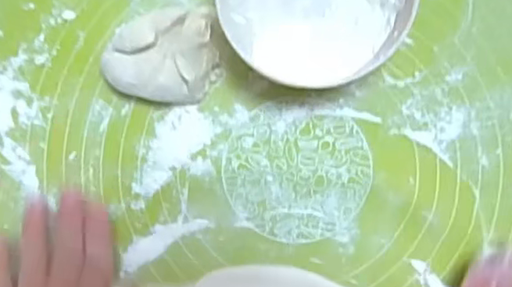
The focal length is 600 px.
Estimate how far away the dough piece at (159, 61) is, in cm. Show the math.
Opposite edges: (101, 56), (217, 56)
Real size: about 7.2 cm
Size in pixels = 217 - 101 = 116 px
Depth = focal length * real size / size in pixels = 600 * 7.2 / 116 = 37.2 cm
